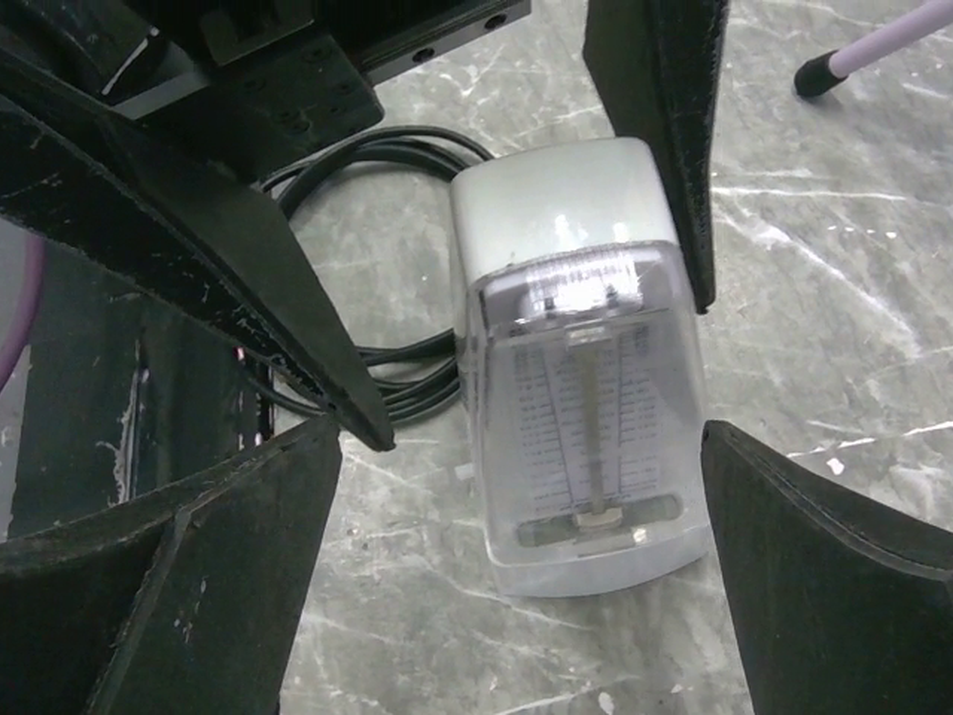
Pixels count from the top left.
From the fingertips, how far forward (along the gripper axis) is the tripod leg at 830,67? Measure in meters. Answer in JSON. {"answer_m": 0.254}
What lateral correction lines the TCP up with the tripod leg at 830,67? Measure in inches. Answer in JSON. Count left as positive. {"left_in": -6.2}
